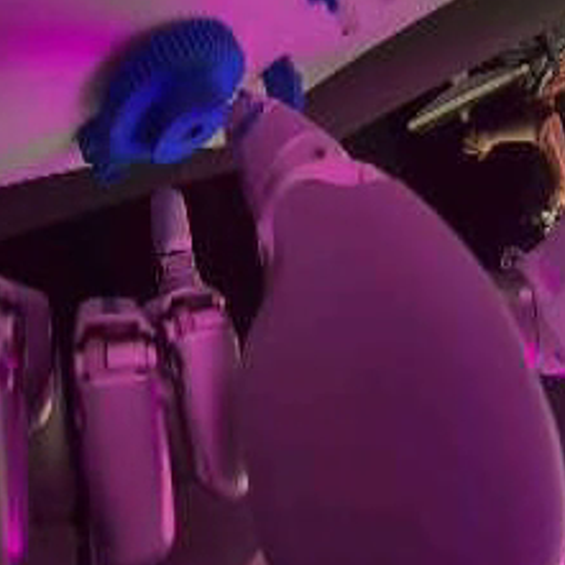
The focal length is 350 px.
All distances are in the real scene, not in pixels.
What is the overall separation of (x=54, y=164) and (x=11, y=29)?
0.10 meters

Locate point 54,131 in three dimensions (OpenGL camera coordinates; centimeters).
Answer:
(-9.5, 5.0, -11.9)

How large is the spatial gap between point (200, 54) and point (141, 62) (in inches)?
0.81

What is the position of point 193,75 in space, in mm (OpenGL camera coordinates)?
(-31, 59, -111)

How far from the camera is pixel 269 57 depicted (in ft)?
0.54

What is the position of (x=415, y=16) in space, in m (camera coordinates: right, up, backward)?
(0.087, 0.135, -0.187)

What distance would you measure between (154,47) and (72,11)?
33 mm

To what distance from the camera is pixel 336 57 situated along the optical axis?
0.21 metres

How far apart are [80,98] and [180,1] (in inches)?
1.98

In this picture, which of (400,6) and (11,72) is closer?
(11,72)

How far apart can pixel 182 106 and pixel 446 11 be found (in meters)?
0.20

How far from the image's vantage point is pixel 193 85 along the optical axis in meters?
0.11

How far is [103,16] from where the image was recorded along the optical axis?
0.08 meters

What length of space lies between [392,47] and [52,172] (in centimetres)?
24.2

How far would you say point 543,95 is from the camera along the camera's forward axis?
1130 mm

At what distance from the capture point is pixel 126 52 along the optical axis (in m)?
0.10

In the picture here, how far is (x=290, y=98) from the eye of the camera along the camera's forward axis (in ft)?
0.57

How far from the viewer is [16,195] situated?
160mm

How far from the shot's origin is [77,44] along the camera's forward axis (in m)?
0.08
